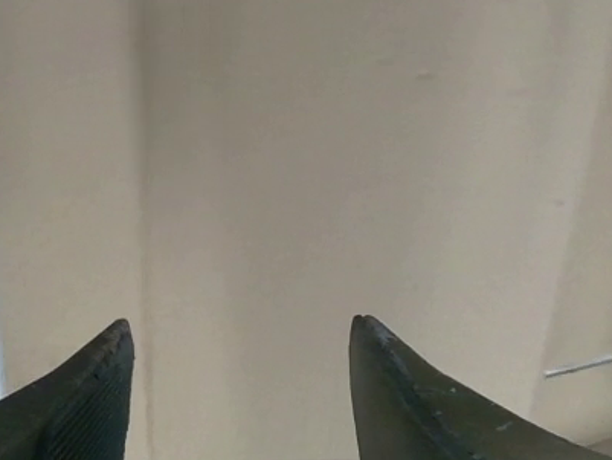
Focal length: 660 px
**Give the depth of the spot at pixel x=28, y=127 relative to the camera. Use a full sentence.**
The depth of the spot at pixel x=28, y=127 is 235 mm.

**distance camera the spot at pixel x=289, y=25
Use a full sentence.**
The distance from the camera to the spot at pixel x=289, y=25 is 246 mm.

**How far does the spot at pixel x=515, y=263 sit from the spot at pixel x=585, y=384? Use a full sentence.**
The distance separating the spot at pixel x=585, y=384 and the spot at pixel x=515, y=263 is roughly 186 mm.

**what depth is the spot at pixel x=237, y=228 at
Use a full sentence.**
The estimated depth of the spot at pixel x=237, y=228 from the camera is 272 mm.

